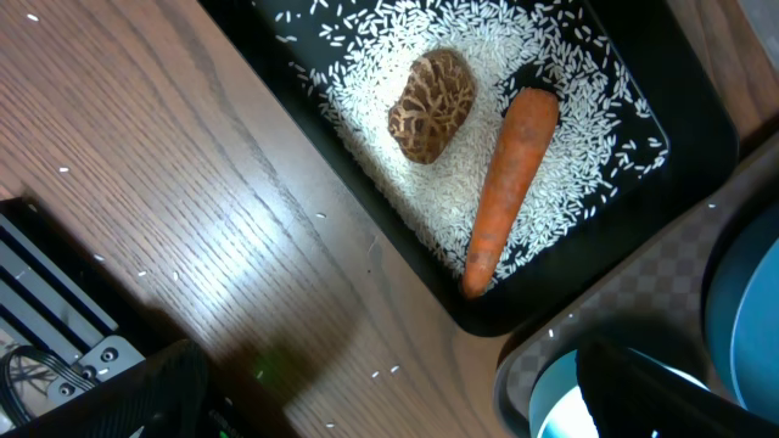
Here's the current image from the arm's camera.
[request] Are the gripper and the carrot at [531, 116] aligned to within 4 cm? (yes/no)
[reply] no
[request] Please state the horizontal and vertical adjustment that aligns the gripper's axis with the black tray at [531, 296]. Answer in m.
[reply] You'd move 0.088 m to the right and 0.081 m down.
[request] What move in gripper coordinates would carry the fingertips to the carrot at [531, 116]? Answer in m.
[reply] In the end effector's own frame, reaching the carrot at [531, 116] takes a move of 0.076 m to the right, 0.028 m up and 0.148 m forward.
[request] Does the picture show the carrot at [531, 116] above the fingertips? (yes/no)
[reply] Yes.
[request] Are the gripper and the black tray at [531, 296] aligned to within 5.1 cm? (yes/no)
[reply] no
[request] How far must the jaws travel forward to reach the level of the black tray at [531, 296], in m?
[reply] Still 0.132 m.
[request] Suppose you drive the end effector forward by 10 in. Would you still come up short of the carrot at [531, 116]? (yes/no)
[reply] no
